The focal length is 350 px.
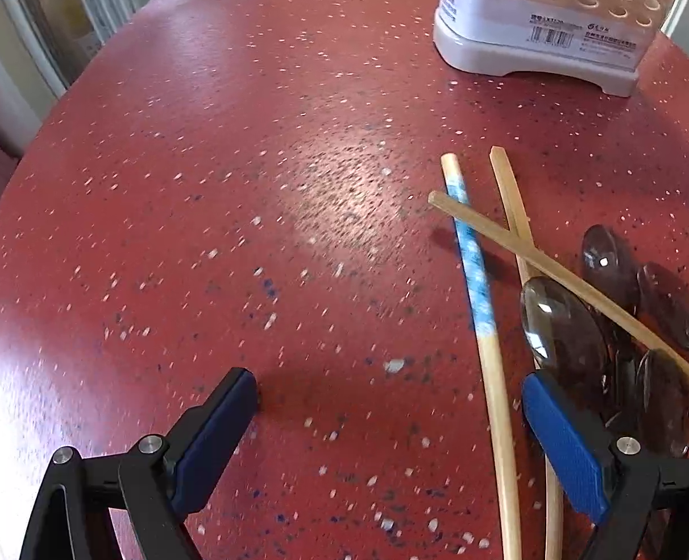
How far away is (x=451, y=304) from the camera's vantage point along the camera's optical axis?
12.4 cm

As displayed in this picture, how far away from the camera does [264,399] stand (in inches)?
4.67

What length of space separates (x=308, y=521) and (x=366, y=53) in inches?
9.91

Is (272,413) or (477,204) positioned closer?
(272,413)

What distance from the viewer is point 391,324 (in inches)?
4.89

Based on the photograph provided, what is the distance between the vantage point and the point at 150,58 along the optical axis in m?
0.248

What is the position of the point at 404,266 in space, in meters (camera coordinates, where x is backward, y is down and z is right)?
(-0.133, -0.005, 0.023)

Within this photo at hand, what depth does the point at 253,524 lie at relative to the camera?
100 millimetres

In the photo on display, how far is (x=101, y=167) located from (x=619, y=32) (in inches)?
13.56

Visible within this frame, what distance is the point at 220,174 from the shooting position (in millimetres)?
164

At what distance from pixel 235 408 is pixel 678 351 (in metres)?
0.174

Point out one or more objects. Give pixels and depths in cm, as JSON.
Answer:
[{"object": "white utensil holder", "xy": [544, 10], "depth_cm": 12.8}, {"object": "blue-patterned chopstick", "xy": [476, 283], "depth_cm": 12.4}]

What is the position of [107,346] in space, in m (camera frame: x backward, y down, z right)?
(-0.134, 0.030, -0.111)

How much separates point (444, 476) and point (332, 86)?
0.202 meters

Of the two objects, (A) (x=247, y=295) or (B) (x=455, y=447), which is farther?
(A) (x=247, y=295)

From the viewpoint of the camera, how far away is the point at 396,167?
0.153m

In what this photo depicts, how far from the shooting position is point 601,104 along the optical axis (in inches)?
6.46

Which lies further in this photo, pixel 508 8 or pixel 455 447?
pixel 508 8
